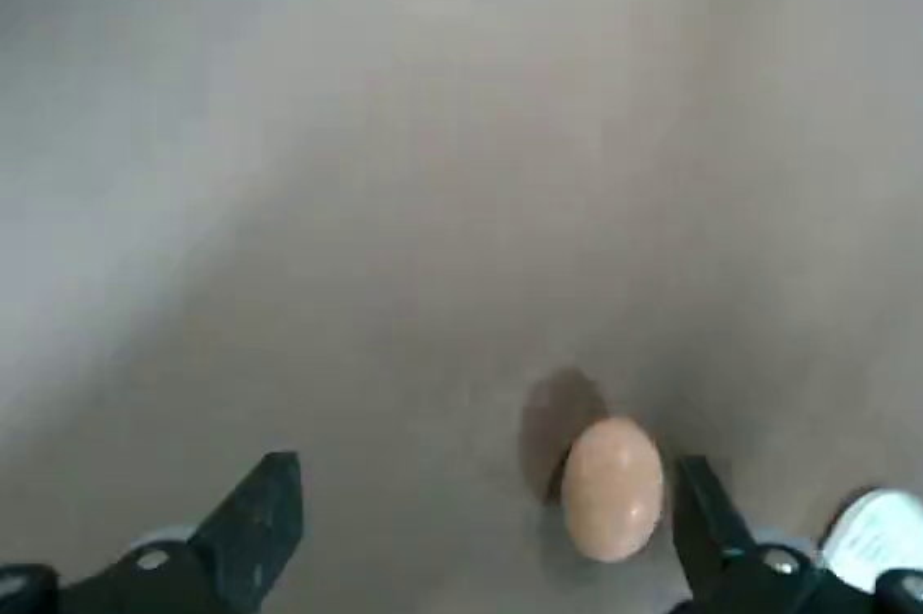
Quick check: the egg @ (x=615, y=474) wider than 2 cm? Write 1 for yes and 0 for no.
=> 1
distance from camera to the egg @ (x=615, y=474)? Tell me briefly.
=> Approximately 24.6 cm.
